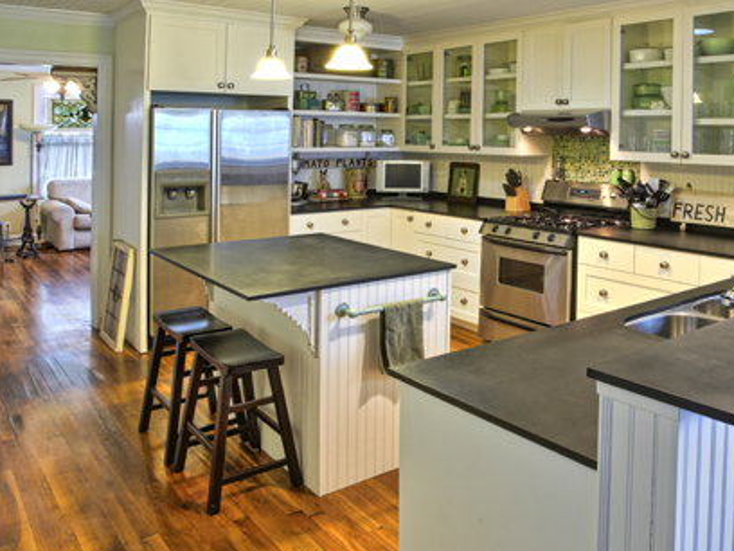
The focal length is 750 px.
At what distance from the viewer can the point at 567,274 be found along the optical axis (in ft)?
14.7

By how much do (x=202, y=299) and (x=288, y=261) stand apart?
211 centimetres

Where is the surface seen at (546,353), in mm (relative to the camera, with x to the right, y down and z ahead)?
(488, 213, 1998)

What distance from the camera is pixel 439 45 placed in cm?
584

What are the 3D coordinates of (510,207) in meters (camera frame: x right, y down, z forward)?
(1.06, -0.50, 5.46)

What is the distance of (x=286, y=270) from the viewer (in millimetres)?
3091

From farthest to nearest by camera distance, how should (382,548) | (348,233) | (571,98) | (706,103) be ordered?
(348,233) → (571,98) → (706,103) → (382,548)

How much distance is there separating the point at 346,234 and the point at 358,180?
802 millimetres

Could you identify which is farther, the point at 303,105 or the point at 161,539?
the point at 303,105

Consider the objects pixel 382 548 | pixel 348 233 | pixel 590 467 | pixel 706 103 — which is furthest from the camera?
pixel 348 233

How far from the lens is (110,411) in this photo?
13.4 ft

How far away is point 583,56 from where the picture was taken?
4645 mm

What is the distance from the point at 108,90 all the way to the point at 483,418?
4.70 m

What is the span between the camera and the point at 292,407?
3211 millimetres

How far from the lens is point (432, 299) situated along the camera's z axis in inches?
125

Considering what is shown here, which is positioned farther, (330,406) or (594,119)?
(594,119)

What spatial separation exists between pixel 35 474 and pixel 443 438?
7.57 ft

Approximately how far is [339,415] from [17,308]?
4543mm

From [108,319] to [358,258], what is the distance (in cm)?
279

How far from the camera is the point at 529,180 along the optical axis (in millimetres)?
5561

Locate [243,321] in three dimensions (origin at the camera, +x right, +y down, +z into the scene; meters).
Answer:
(-0.56, 0.21, 3.56)

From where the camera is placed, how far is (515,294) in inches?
190

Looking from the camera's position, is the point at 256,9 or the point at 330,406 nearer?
the point at 330,406
